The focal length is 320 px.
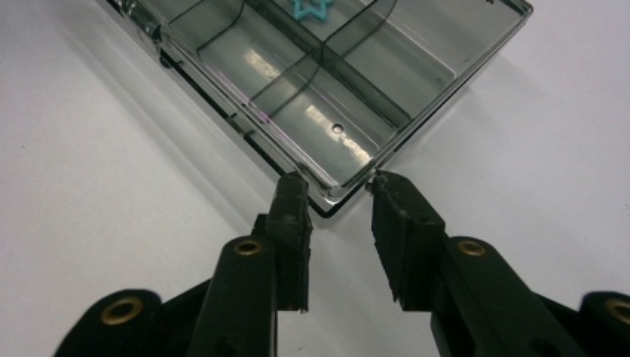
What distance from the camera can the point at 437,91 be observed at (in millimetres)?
175

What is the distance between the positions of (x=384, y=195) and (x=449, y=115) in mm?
106

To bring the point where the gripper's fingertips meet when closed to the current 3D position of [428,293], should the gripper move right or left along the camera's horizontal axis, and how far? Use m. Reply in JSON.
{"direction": "right", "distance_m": 0.018}

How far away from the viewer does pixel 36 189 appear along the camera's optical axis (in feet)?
0.51

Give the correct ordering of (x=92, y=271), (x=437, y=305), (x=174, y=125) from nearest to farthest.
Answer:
(x=437, y=305)
(x=92, y=271)
(x=174, y=125)

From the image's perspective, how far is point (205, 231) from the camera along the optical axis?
15.1cm

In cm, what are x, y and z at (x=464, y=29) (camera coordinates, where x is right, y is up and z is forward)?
(7.6, 7.6, 16.4)

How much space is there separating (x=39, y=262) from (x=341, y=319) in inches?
5.46

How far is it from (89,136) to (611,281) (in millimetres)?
263

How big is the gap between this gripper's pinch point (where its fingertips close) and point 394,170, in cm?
6.0

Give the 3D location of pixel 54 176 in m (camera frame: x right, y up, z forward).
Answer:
(-0.128, 0.001, 0.158)

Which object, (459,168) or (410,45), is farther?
(410,45)

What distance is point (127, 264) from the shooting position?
0.479 feet

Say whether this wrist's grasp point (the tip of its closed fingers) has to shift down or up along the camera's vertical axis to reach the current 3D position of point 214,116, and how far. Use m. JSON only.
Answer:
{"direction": "up", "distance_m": 0.037}

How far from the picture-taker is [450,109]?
173 mm

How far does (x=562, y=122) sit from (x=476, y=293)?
0.540 feet

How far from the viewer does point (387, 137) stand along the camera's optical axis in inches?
6.52

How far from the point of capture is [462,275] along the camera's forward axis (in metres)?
0.06

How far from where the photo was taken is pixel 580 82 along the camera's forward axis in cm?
18.0

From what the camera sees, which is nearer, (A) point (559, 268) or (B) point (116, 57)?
(A) point (559, 268)

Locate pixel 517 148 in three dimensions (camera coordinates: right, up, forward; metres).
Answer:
(0.106, 0.016, 0.168)

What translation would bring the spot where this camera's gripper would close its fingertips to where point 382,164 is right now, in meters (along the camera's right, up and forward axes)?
(0.024, 0.013, 0.043)

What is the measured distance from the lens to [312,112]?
17.0 centimetres

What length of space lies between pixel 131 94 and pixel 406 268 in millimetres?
168

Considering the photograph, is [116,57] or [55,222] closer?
[55,222]

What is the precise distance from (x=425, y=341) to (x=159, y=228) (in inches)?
5.13

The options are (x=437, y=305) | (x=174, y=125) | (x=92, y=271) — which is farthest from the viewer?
(x=174, y=125)
